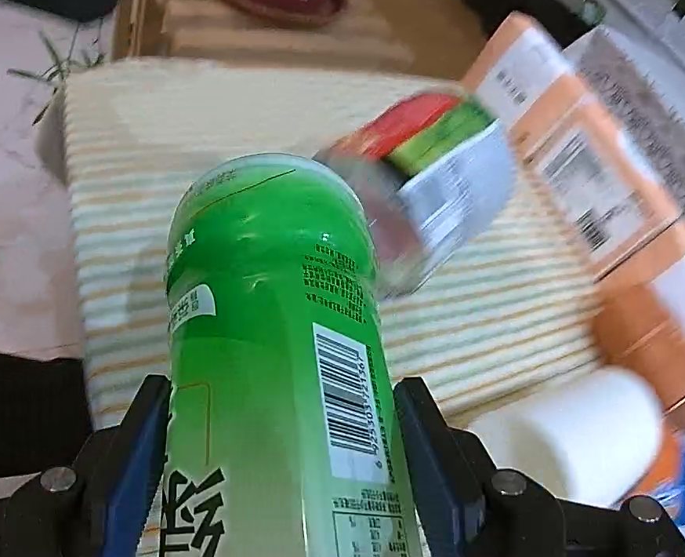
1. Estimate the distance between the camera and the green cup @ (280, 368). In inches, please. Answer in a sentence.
The photo places the green cup @ (280, 368) at a depth of 3.8 in.
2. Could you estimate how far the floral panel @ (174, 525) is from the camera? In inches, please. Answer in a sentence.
I don't see a floral panel.
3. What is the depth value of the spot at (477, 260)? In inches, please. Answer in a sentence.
The camera's distance to the spot at (477, 260) comes out to 12.2 in.
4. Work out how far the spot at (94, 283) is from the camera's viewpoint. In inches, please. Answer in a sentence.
The estimated depth of the spot at (94, 283) from the camera is 8.0 in.
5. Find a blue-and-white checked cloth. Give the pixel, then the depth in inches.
I can't tell, because I don't see any blue-and-white checked cloth.
